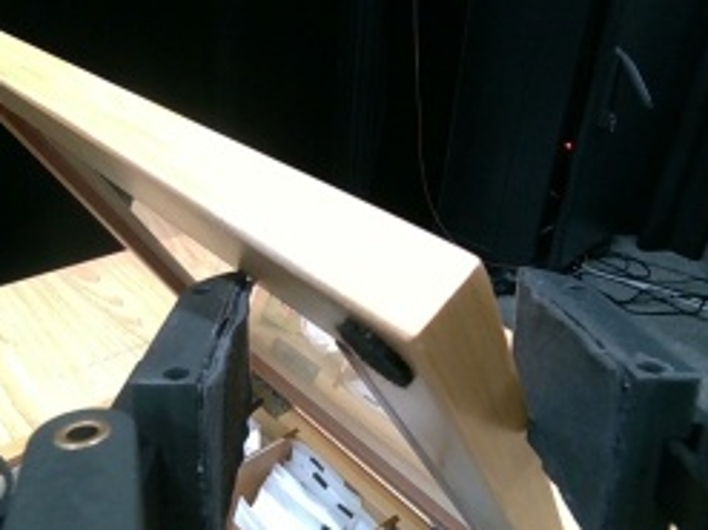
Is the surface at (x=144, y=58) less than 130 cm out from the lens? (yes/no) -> Yes.
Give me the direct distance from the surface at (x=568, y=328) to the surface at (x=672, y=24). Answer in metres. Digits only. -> 1.855
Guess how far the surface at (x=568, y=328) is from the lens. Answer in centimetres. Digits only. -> 8.3
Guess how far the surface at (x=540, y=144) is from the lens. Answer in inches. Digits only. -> 63.6
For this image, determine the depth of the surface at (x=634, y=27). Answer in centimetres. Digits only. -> 151.7
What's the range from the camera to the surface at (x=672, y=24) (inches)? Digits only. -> 64.5
